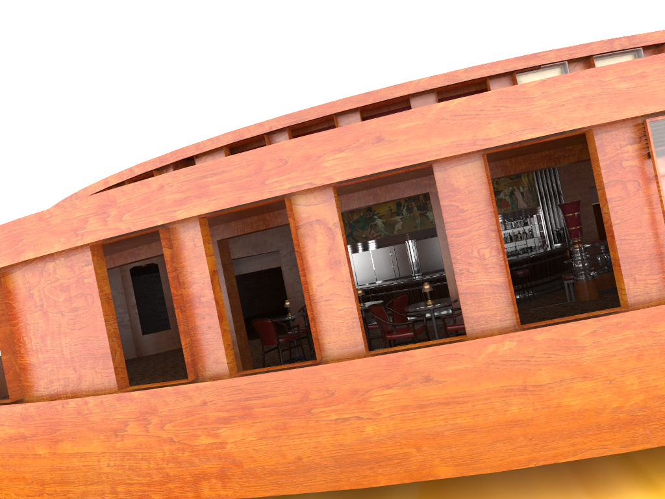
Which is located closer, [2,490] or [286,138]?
[2,490]

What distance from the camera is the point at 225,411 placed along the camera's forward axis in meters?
5.09

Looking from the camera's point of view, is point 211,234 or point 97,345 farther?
point 211,234

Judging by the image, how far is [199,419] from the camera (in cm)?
519

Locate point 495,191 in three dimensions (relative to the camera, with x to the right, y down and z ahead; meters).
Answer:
(4.74, -1.92, 16.70)

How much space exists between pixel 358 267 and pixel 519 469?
1150 centimetres

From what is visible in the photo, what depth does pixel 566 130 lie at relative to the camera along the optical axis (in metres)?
4.68

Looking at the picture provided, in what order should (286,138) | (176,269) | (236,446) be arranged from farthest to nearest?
(286,138)
(176,269)
(236,446)

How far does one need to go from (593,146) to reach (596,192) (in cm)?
1358

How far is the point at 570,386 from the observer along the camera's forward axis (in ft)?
14.7

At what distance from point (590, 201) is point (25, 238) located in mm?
14930

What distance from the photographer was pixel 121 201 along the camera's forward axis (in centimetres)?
534

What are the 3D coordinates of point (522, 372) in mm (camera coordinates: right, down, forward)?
(1494, 905, 4530)

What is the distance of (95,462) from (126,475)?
1.33ft

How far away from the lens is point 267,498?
20.1ft

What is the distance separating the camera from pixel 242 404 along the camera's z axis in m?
5.04

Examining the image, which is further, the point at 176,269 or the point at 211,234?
the point at 211,234

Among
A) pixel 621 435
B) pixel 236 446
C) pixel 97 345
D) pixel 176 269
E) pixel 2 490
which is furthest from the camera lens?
pixel 2 490

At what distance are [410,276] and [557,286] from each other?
3.97 m

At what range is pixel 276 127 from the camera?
7768 mm

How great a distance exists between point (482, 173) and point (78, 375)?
4.52 metres

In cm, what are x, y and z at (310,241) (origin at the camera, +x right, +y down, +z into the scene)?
(-20, -14, 503)

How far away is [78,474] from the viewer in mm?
5814
